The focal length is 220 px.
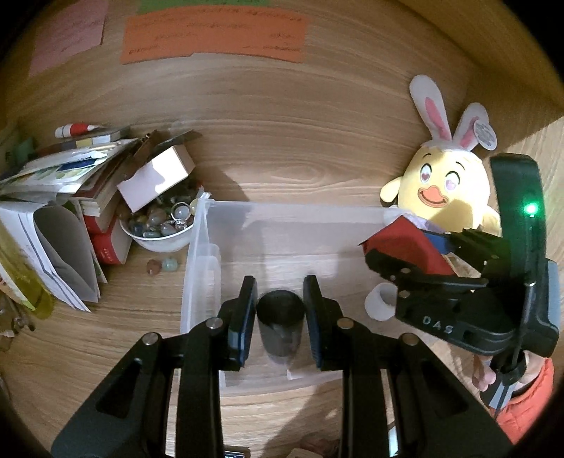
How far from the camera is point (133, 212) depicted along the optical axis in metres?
0.18

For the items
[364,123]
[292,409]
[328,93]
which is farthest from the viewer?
[364,123]

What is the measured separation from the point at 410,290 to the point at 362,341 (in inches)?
3.26

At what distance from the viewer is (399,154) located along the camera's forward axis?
0.31 m

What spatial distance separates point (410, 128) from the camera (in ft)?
0.91

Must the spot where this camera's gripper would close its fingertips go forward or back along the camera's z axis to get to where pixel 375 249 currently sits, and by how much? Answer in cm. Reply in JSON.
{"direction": "forward", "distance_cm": 4.3}

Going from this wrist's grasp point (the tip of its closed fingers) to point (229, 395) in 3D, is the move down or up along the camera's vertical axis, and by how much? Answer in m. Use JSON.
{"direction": "down", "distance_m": 0.102}

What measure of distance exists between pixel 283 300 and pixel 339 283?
0.15 meters

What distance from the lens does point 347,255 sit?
10.77 inches

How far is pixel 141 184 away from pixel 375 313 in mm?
267

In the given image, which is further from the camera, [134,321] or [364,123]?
[364,123]

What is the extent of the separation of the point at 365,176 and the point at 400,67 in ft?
0.61

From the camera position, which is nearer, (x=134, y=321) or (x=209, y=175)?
(x=134, y=321)

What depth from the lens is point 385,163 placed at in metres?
0.32

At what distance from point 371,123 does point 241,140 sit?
0.18m

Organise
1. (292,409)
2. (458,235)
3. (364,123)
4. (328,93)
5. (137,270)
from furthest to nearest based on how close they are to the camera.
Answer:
(364,123), (328,93), (137,270), (458,235), (292,409)

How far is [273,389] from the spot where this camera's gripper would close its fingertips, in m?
0.10

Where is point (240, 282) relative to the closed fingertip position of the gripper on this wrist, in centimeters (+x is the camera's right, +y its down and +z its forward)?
(-4.3, 2.3, 9.2)

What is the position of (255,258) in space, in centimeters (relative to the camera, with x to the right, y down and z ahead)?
(-3.0, 3.5, 24.7)

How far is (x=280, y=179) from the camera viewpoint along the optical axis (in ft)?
0.97

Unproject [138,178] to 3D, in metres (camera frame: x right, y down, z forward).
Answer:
(-0.136, -0.047, 0.169)

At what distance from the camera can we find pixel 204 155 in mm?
246

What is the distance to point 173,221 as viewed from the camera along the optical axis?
19.4cm

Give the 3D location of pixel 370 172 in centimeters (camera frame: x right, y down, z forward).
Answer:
(14.4, -8.9, 32.2)

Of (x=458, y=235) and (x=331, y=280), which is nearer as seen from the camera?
(x=458, y=235)

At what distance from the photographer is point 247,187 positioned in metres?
0.29

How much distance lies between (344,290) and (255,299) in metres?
0.16
